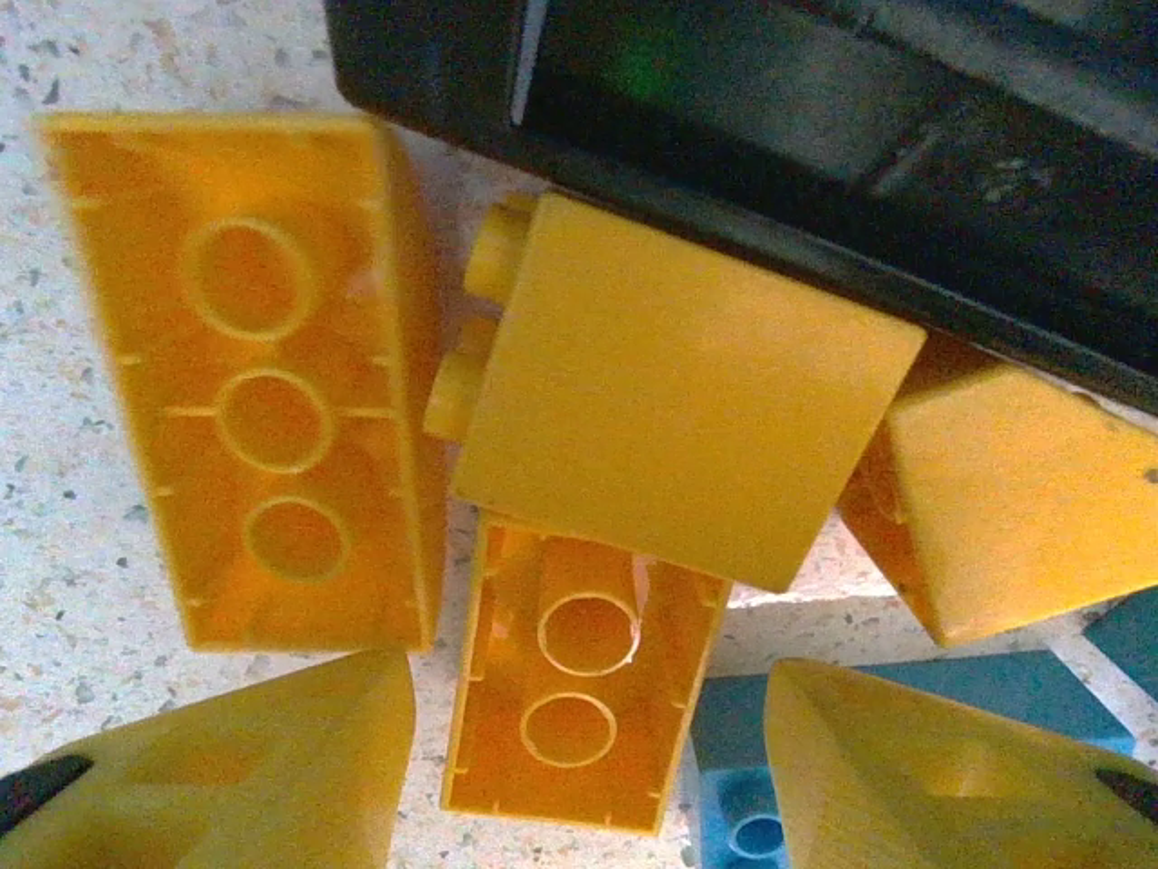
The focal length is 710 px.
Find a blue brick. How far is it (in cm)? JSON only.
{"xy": [1023, 687], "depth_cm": 11.2}
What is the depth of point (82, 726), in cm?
12.2
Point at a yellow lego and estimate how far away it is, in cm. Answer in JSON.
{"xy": [256, 245], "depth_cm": 8.0}
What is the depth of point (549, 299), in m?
0.064
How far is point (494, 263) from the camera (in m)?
0.065
